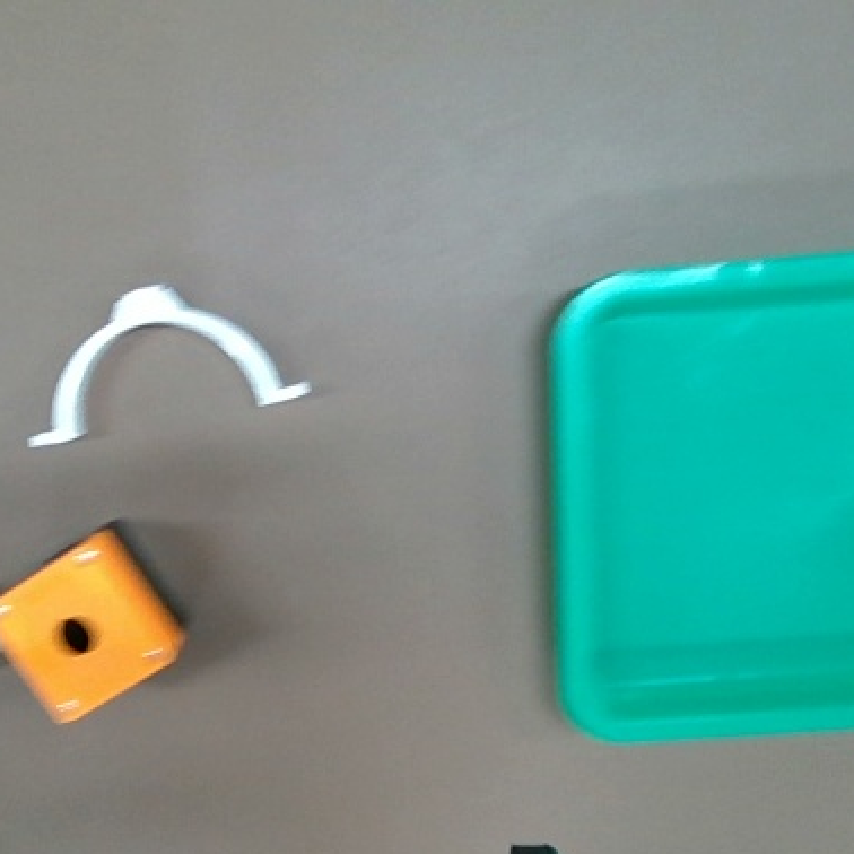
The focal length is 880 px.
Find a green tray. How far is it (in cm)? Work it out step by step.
Pixel: (789, 452)
Opposite edges: (786, 258), (801, 730)
Span in the image = sqrt((801 - 786)^2 + (730 - 258)^2) = 472 px
True span ≈ 26.4 cm
Distance from the camera = focal length * true span / span in the image = 880 * 26.4 / 472 = 49.2 cm
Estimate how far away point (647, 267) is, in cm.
46.7
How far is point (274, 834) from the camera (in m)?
0.562
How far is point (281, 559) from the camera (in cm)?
51.5
